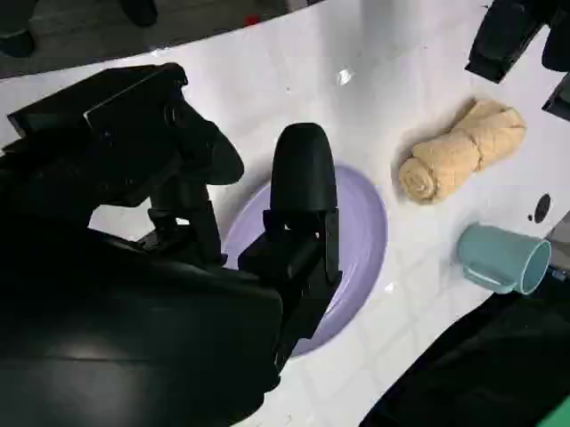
The straight-line distance between the surface at (x=208, y=162) and the plate @ (x=363, y=233) is 28.6 cm.
The straight-line distance between the surface at (x=198, y=121) and the surface at (x=69, y=76) is 15.1 cm.
The straight-line distance between the surface at (x=336, y=315) and the surface at (x=240, y=64) is 26.2 cm.
The straight-line distance between the surface at (x=311, y=194) and the surface at (x=510, y=52) is 18.1 cm.
The surface at (x=510, y=52) appears at a camera distance of 20.7 cm.
The difference in camera distance, the surface at (x=69, y=76) minus the surface at (x=198, y=121), is 10.0 cm.
The depth at the surface at (x=208, y=162) is 10.6 cm.
